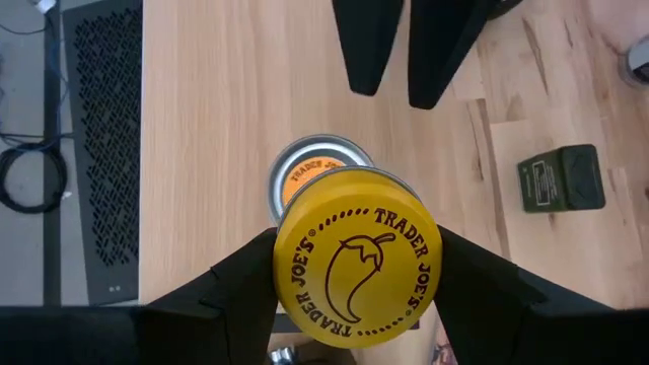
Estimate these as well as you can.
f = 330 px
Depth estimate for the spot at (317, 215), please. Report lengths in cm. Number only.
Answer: 8.1
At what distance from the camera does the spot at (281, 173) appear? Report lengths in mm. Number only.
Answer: 139
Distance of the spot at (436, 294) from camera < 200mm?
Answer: yes
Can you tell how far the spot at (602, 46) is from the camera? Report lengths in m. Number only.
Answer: 0.373
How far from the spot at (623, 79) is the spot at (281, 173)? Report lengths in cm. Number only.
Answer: 43.4
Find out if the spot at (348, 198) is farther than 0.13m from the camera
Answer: no
